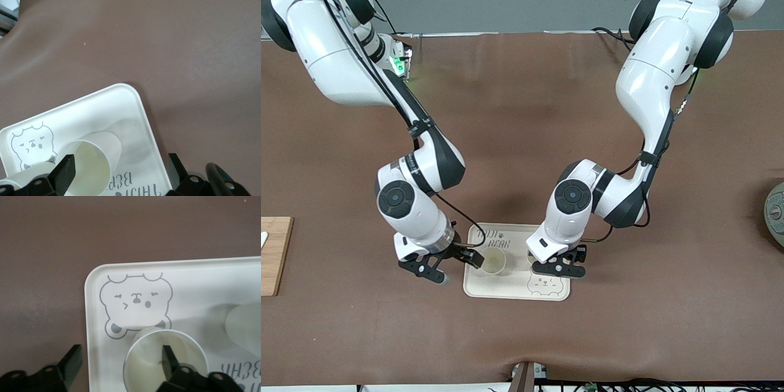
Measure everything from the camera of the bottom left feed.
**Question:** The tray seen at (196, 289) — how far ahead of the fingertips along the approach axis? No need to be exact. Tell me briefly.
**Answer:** To be level with the tray seen at (196, 289), the gripper must still advance 3 inches.

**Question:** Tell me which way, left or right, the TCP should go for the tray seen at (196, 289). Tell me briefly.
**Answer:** To bring the tool in line with the tray seen at (196, 289), nudge it right.

